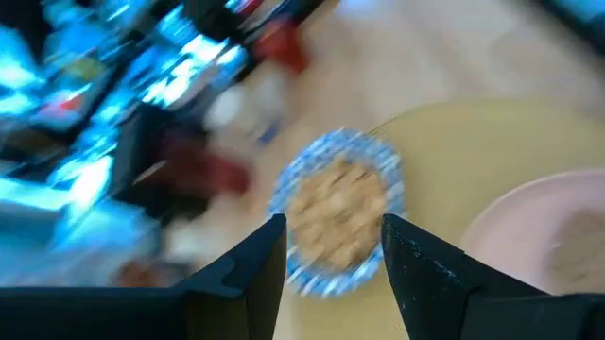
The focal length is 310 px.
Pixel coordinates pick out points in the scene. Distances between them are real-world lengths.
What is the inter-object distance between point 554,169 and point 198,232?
547mm

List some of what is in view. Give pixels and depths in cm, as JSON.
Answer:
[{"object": "bowl", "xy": [337, 210], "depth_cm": 34.4}]

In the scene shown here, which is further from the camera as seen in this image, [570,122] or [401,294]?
[570,122]

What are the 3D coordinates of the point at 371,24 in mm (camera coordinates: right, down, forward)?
(99, -226, 461)

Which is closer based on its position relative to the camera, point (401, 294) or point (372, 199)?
point (401, 294)

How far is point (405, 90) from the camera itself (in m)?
0.384

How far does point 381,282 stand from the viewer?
329 millimetres

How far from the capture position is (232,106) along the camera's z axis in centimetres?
46.1

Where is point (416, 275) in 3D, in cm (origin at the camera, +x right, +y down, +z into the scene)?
(2.9, 2.6, 7.9)

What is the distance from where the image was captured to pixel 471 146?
312mm

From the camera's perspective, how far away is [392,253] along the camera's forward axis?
0.308ft

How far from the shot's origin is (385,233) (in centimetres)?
10.2

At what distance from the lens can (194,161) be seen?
1.514ft

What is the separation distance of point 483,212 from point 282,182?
234mm

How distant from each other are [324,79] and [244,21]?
8.78 inches

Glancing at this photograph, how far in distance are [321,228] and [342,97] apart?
8.00 inches

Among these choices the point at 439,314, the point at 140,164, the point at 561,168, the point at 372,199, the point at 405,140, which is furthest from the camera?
the point at 140,164

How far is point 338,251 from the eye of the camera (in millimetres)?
335
